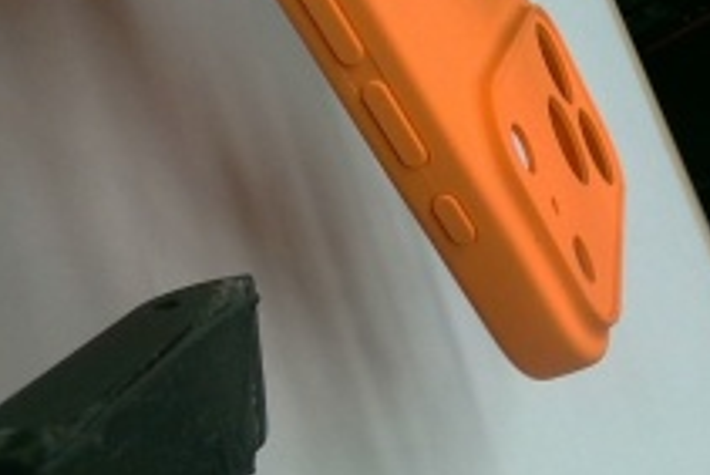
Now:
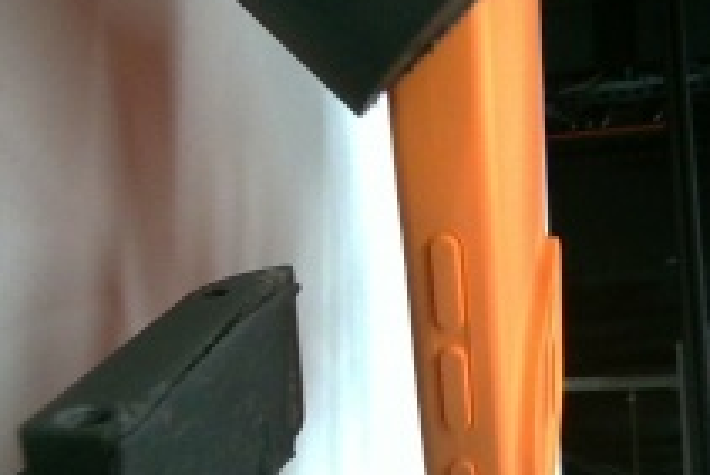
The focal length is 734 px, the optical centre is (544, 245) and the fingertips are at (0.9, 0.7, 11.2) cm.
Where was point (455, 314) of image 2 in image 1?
[353, 47]
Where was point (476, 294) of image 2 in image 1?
[363, 21]
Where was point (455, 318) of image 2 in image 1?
[355, 51]
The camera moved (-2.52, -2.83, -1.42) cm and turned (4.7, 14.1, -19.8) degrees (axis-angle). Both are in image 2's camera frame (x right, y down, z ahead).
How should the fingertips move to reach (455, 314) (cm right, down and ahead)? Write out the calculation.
In image 1: (353, 47)
Lens distortion: small
Without the rotation = (353, 47) rotated by (-4.7, -14.1, 19.8) degrees = (231, 7)
Disparity in y = 7 − 314 = -307 px
Pixels from centre = 7 − 245 = -238 px
Depth = (focal length × move down − pixels from centre × move ahead) ÷ disparity = (734 × (-2.83) − (-238) × (-1.42)) ÷ (-307) = (-2077.22 − 337.96) ÷ (-307) = -2415.18 ÷ (-307) = 7.9 cm
Right of the camera = (x − centre x) × depth ÷ focal length = (455 − 544) × 7.9 ÷ 734 = -1.0 cm
Down from the camera = (y − centre y) × depth ÷ focal length = (314 − 245) × 7.9 ÷ 734 = 0.7 cm
From the fingertips = (right, down, depth) − fingertips = (-1.0, 0.7, 7.9) − (0.9, 0.7, 11.2) = (-1.9, 0.0, -3.3) cm
If I closed now, would that point be between the fingertips? maybe
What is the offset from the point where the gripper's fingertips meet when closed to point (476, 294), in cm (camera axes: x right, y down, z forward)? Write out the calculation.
In image 1: (363, 21)
Lens distortion: small
Without the rotation = (363, 21) rotated by (-4.7, -14.1, 19.8) degrees = (251, -13)
Disparity in y = -13 − 294 = -307 px
Pixels from centre = -13 − 245 = -258 px
Depth = (focal length × move down − pixels from centre × move ahead) ÷ disparity = (734 × (-2.83) − (-258) × (-1.42)) ÷ (-307) = (-2077.22 − 366.36) ÷ (-307) = -2443.58 ÷ (-307) = 8.0 cm
Right of the camera = (x − centre x) × depth ÷ focal length = (476 − 544) × 8.0 ÷ 734 = -0.7 cm
Down from the camera = (y − centre y) × depth ÷ focal length = (294 − 245) × 8.0 ÷ 734 = 0.5 cm
From the fingertips = (right, down, depth) − fingertips = (-0.7, 0.5, 8.0) − (0.9, 0.7, 11.2) = (-1.6, -0.2, -3.2) cm
If I closed now, would that point be between the fingertips? maybe
